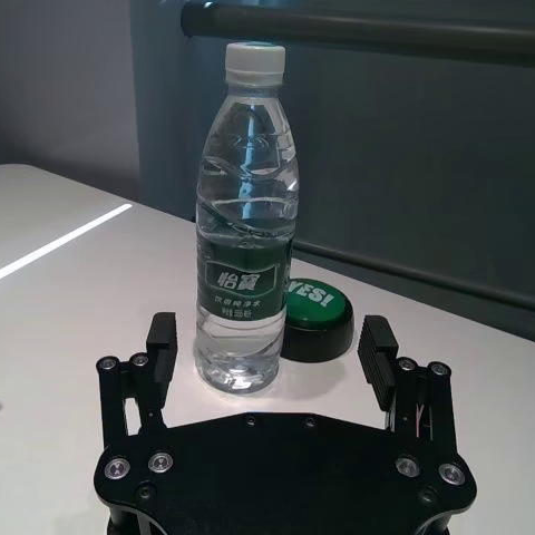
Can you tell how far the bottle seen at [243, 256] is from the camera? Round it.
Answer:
0.26 m
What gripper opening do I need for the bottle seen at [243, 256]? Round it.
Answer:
0.06 m
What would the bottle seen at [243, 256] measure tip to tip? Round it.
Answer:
0.23 m
